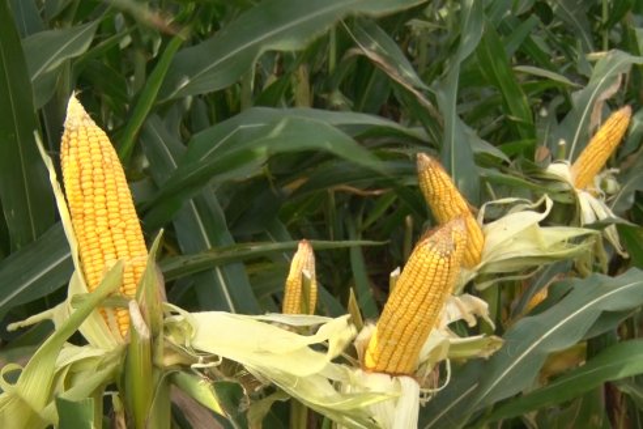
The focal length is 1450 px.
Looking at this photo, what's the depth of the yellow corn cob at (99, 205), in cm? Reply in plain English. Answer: From the viewpoint of this photo, the yellow corn cob at (99, 205) is 109.6 centimetres away.
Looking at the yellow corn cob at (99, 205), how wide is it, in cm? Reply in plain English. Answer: Edge to edge, the yellow corn cob at (99, 205) spans 4.7 centimetres.
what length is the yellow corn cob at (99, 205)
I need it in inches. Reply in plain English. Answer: A ruler laid along the yellow corn cob at (99, 205) would read about 7.3 inches.
